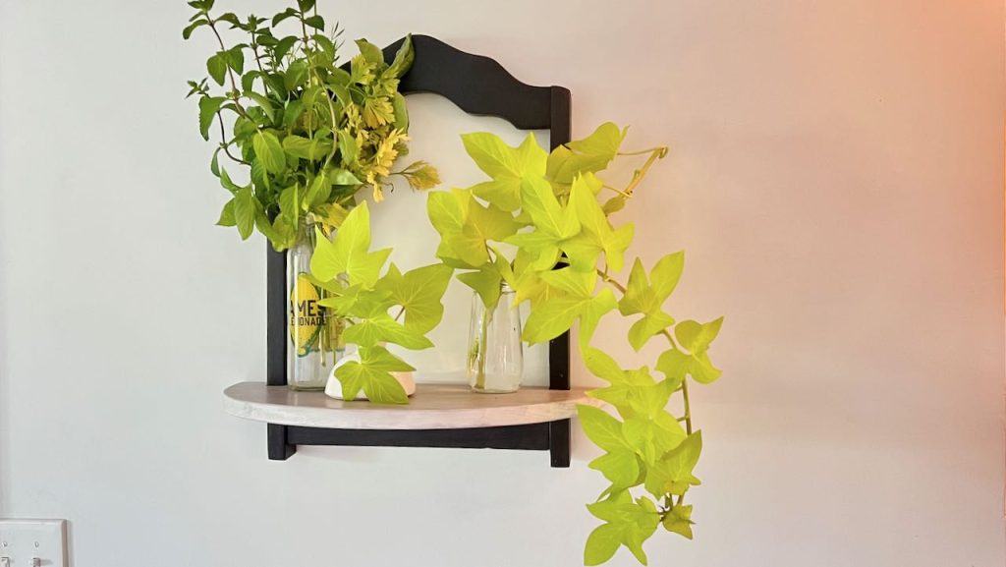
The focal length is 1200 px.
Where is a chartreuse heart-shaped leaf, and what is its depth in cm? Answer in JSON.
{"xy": [593, 230], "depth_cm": 133.2}
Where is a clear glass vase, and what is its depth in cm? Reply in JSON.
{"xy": [308, 319], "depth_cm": 158.0}
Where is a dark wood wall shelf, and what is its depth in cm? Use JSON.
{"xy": [533, 434], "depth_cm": 157.1}
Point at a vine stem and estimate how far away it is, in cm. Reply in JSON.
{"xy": [676, 347], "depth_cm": 144.1}
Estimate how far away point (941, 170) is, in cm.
158.0
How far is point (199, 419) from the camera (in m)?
1.696
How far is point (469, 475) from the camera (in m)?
1.654
